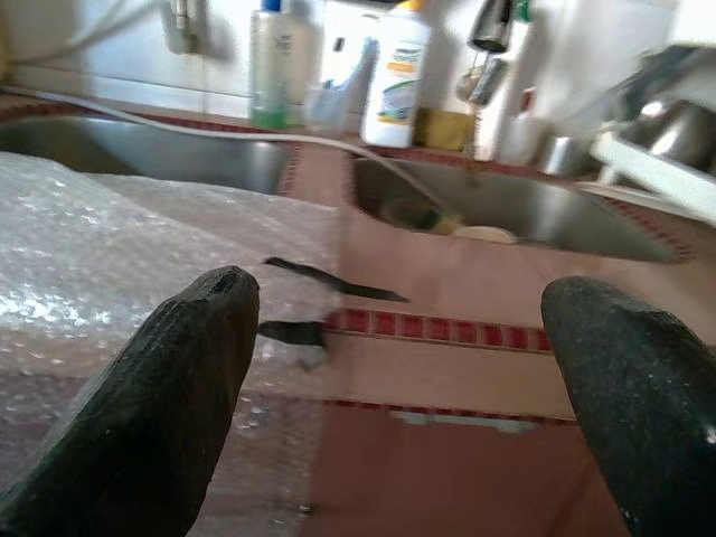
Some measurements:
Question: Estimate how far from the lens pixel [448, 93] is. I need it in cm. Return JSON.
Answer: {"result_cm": 75.6}

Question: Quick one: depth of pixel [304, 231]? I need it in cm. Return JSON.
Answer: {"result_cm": 38.3}

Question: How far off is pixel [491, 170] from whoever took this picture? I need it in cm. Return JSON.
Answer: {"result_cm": 75.4}

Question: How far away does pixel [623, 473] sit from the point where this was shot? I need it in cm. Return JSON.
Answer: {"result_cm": 7.2}

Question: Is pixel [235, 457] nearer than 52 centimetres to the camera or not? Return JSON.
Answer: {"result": true}

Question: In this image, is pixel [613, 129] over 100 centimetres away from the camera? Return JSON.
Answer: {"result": false}

